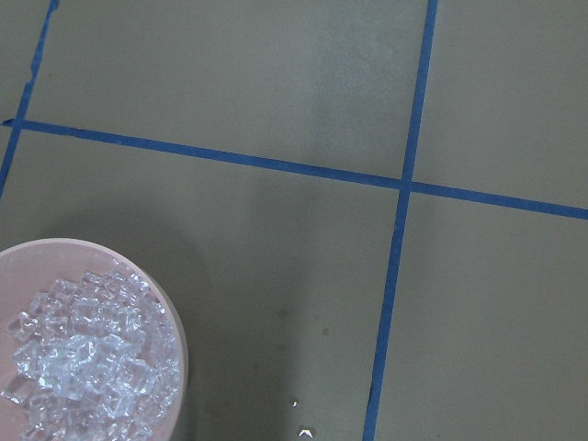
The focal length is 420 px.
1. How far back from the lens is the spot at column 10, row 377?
~36.7 cm
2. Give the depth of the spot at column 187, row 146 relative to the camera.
~42.8 cm
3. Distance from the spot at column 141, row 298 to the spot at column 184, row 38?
~27.2 cm
